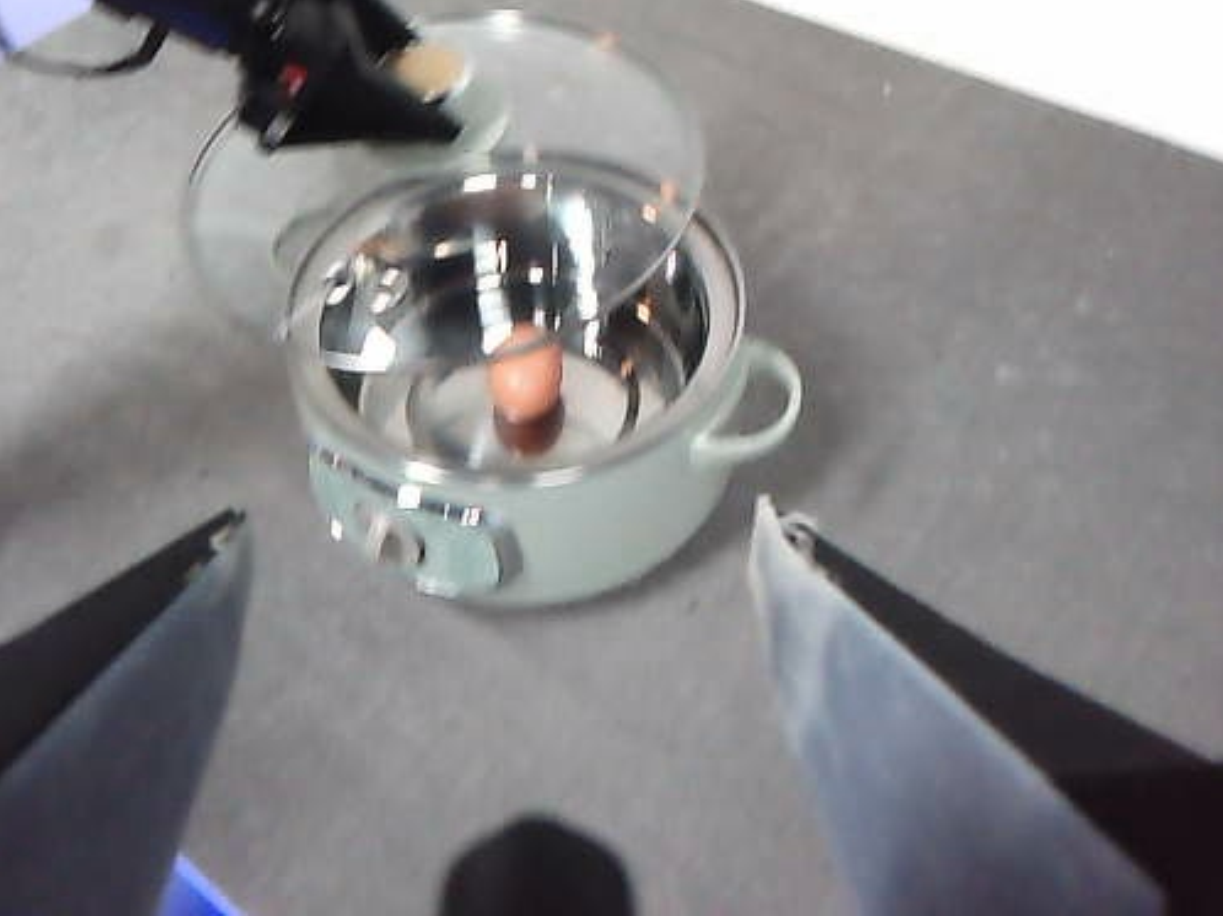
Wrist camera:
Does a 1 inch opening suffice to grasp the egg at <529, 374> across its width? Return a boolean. false
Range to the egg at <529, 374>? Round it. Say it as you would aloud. twenty-three inches
